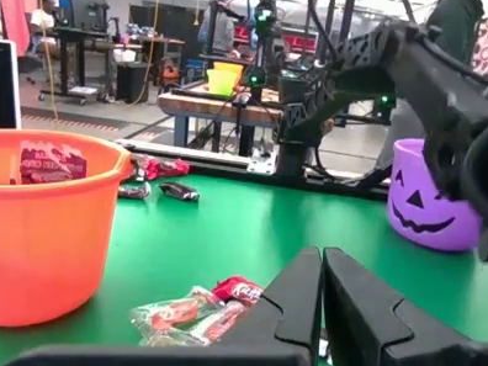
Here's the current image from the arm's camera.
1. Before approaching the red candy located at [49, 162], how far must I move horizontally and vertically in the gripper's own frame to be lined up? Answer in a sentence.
You'd move 9.6 inches to the left and 1.7 inches down.
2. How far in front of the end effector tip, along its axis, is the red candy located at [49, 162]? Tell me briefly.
About 10.9 inches along the axis.
